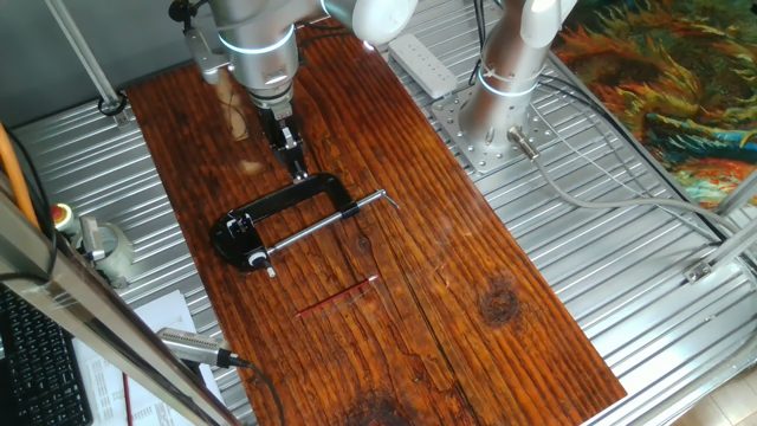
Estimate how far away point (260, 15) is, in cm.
66.5
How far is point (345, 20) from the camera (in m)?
0.669
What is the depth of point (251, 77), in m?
0.751
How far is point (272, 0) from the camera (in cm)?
65.6
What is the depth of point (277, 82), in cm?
76.7
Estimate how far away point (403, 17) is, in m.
0.682
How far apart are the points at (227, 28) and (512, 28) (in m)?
0.531
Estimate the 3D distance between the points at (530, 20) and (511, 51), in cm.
9.1
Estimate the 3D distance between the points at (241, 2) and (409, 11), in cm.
20.4
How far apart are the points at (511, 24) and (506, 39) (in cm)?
3.6
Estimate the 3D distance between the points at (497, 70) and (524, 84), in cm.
6.6
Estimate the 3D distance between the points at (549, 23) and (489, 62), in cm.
14.9
